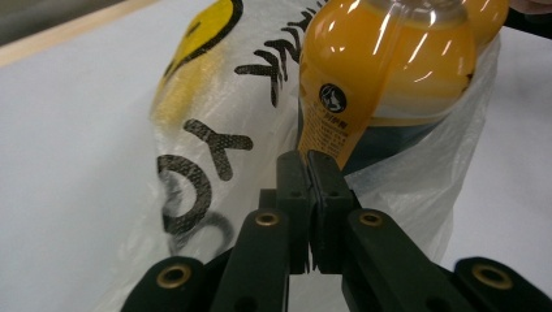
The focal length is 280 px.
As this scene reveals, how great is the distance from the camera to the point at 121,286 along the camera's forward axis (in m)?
0.16

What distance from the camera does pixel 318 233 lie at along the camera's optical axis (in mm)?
80

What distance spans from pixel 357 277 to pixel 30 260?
188 mm

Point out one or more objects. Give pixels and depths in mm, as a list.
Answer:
- bottle (391, 64): 85 mm

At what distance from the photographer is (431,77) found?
3.38 inches

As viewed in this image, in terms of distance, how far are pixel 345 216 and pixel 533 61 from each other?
0.42m

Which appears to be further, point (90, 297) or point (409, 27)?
point (90, 297)

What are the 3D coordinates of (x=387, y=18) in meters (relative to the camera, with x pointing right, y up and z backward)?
(0.034, 0.042, -0.086)

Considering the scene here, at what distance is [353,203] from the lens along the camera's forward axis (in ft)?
0.25

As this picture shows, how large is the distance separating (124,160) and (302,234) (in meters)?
0.18

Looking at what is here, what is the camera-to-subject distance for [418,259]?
0.06m

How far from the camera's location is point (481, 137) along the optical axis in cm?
25.3

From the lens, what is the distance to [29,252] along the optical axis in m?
0.16

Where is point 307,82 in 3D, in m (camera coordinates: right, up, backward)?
(0.012, 0.027, -0.103)

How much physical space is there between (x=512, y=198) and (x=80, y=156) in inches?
12.87

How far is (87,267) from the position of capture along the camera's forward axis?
0.530ft

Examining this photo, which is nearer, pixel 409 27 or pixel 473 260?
pixel 473 260

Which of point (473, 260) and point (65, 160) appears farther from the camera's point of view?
point (65, 160)
